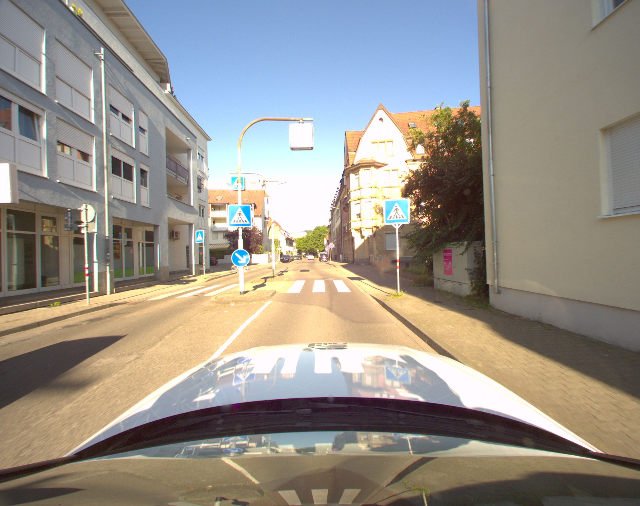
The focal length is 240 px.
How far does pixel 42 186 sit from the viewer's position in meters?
7.89

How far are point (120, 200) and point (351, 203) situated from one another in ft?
66.0

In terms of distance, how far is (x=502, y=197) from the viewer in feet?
17.6

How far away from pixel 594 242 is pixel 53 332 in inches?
431

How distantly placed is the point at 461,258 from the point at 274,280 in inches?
368

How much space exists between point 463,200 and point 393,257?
17.5m

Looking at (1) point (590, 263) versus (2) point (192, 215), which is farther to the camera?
(2) point (192, 215)

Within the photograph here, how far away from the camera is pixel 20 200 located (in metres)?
6.36

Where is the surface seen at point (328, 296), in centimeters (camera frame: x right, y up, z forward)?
(13, -153, 822)

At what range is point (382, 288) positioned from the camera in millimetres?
9728

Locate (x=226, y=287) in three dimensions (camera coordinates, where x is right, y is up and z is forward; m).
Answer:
(-4.93, -1.78, 12.06)

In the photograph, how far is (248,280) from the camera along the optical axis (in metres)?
15.3

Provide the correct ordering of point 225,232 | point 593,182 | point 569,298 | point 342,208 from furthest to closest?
point 225,232
point 342,208
point 569,298
point 593,182

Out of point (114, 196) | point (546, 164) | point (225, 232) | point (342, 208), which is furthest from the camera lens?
point (225, 232)

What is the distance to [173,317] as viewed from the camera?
243 inches

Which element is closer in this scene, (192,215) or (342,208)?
(192,215)

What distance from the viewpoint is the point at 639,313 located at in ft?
10.4

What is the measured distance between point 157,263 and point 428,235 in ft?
47.4

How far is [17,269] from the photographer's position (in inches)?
347

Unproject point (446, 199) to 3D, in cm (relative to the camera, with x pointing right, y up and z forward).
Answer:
(386, 162, 760)

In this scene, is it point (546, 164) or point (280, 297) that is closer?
point (546, 164)

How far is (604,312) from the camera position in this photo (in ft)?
11.6

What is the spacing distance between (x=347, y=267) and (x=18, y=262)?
66.1 feet
